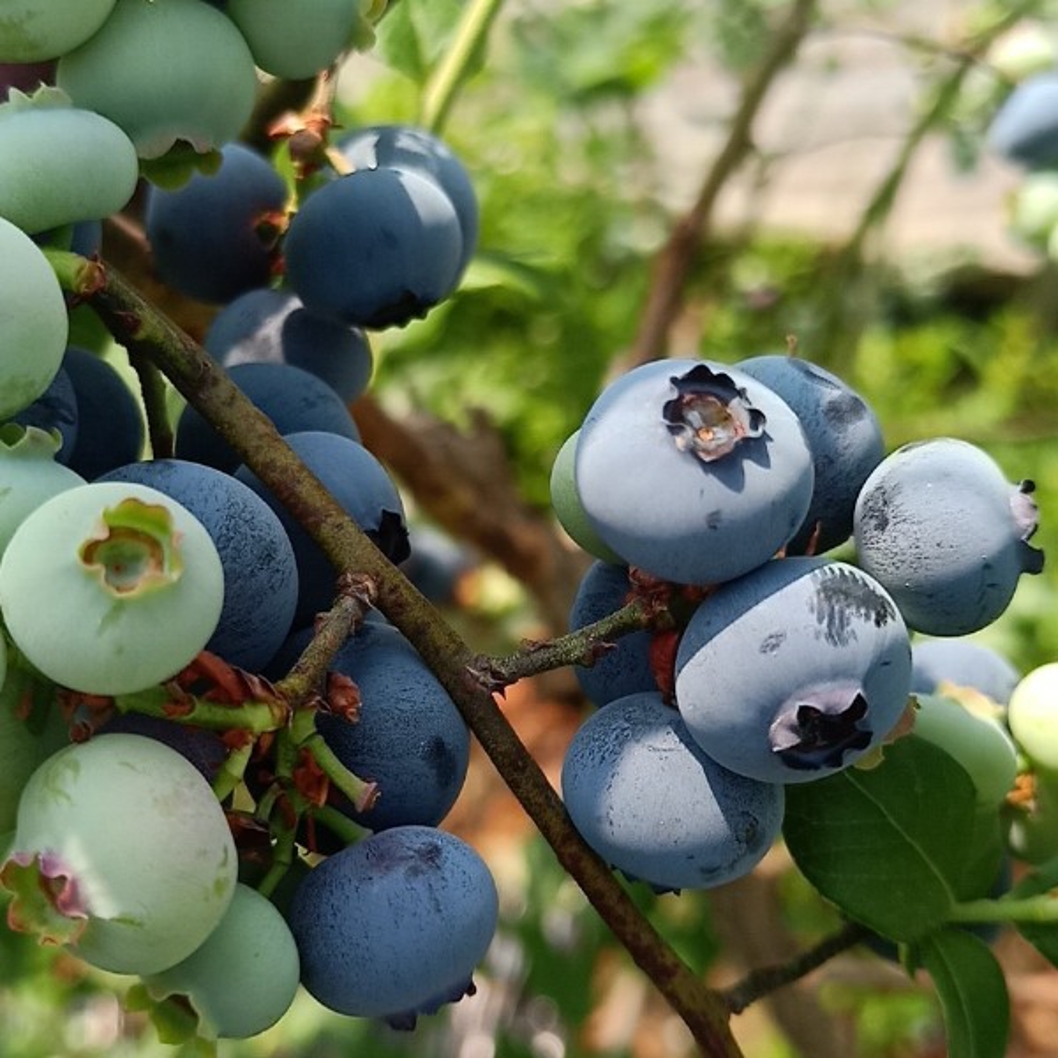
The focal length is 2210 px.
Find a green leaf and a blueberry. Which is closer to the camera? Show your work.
Green leaf: at (887, 838), depth ≈ 17.2 cm
Blueberry: at (693, 471), depth ≈ 14.3 cm
Compare the depths: 14.3 < 17.2
Answer: blueberry
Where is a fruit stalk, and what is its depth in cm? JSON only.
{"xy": [404, 614], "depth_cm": 15.0}
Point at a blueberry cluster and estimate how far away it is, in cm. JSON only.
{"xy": [764, 600], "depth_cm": 14.6}
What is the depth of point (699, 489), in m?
0.14
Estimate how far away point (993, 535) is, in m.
0.16
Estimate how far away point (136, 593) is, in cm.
12.9
